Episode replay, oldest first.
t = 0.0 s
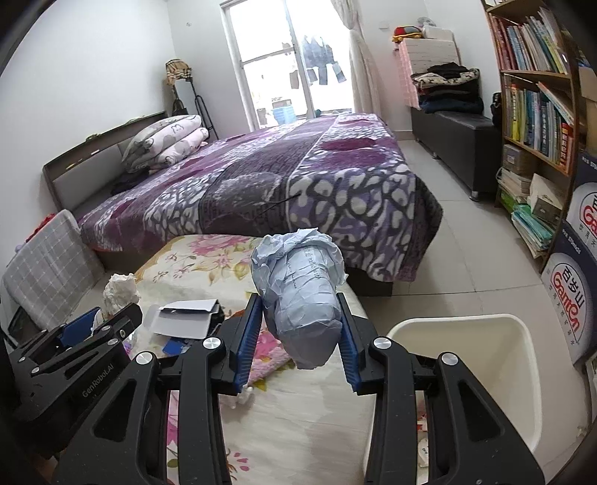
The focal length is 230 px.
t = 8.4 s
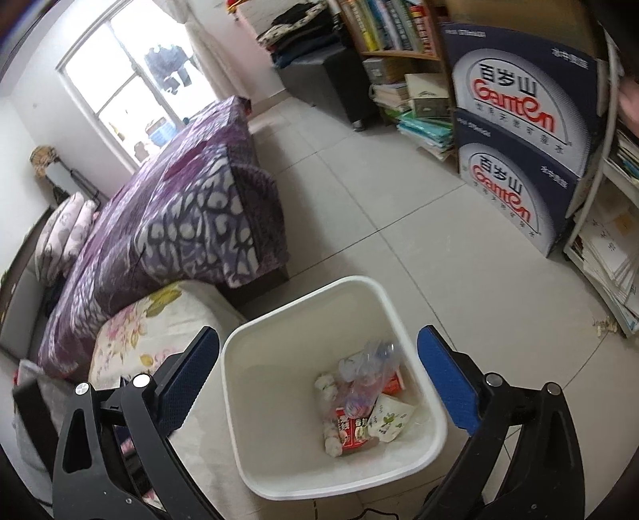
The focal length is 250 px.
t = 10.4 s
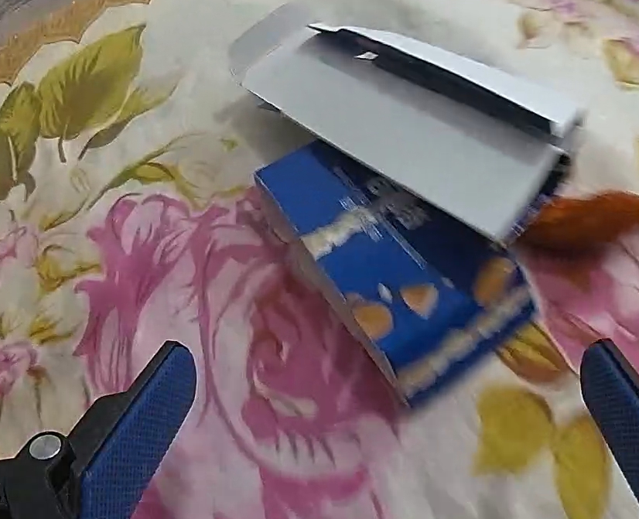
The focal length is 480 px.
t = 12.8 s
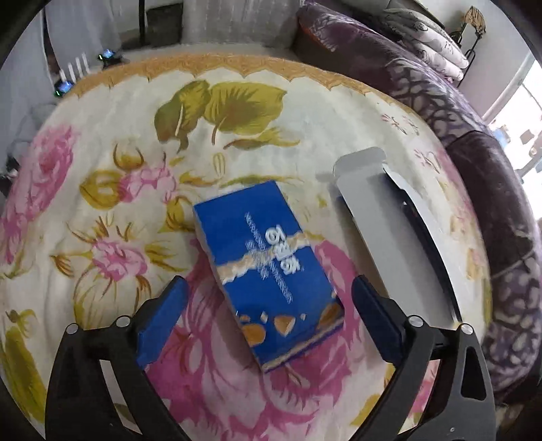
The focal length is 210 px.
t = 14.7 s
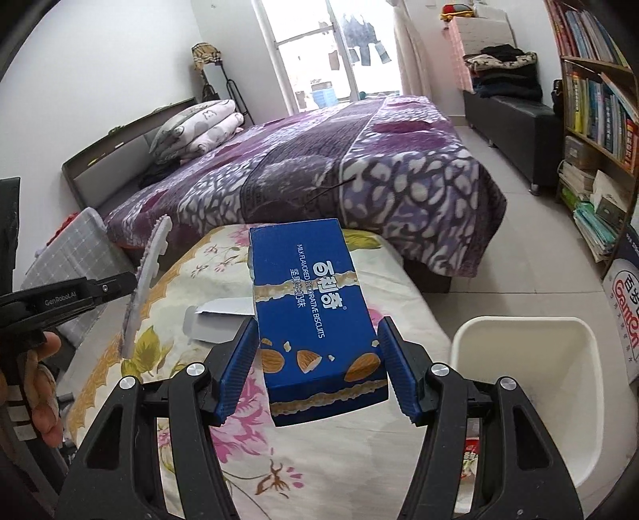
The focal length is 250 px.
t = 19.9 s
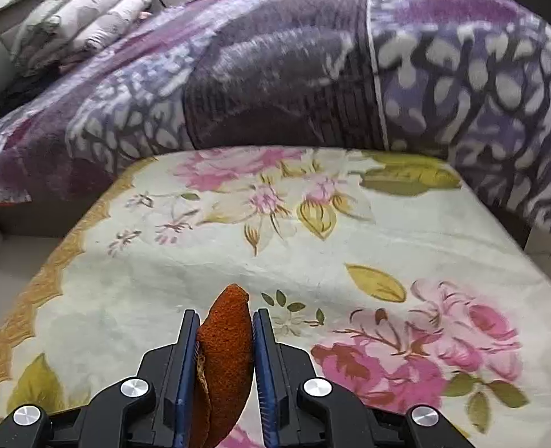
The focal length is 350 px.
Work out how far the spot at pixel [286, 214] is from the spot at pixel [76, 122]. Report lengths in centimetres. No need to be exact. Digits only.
48
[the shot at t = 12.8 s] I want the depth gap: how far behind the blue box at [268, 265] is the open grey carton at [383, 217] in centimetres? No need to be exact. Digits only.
3
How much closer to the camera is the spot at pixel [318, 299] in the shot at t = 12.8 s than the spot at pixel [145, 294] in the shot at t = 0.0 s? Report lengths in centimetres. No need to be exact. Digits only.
32
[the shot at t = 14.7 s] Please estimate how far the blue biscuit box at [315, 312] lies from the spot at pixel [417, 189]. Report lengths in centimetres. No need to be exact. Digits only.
38
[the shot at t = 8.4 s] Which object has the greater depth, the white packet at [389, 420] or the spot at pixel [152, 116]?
spot at pixel [152, 116]
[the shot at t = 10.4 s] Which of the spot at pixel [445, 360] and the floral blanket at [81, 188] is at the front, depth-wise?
spot at pixel [445, 360]
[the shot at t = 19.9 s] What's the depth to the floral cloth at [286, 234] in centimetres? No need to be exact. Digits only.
30
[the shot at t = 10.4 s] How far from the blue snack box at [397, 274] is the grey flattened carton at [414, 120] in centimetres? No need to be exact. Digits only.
6
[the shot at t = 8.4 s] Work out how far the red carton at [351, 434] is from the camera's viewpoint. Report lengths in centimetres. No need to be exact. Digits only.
35
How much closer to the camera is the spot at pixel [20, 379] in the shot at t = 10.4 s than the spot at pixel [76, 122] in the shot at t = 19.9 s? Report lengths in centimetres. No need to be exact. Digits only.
39
